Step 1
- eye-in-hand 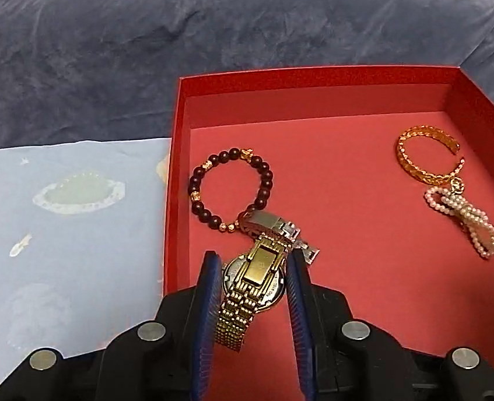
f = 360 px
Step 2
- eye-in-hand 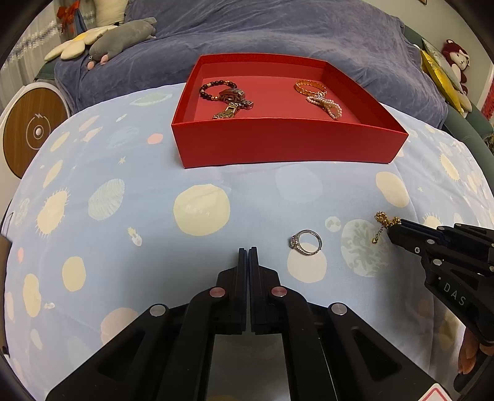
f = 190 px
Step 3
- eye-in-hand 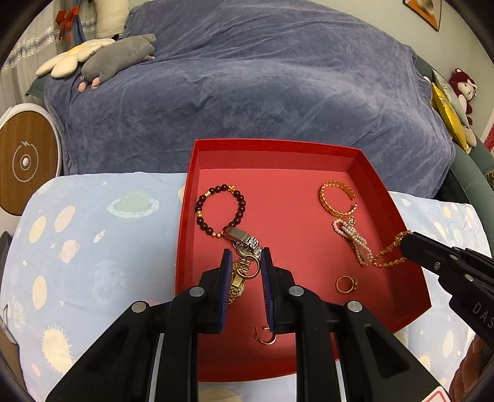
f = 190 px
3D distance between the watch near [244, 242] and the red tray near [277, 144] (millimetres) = 132
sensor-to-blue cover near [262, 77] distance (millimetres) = 543
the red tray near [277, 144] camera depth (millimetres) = 232
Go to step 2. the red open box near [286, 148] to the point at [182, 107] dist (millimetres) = 104
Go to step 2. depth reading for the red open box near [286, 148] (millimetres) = 158
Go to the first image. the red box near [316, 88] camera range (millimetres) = 268
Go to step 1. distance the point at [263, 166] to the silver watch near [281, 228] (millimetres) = 64
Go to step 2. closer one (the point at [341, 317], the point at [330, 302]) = point at [341, 317]
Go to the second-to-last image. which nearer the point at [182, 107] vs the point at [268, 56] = point at [182, 107]
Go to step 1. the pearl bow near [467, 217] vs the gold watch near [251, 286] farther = pearl bow
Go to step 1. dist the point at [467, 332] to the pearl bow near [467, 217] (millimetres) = 76
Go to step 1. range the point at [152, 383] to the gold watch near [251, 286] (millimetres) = 63
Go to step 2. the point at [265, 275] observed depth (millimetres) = 93
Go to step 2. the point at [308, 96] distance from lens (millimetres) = 257
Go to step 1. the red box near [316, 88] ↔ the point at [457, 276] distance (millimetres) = 172
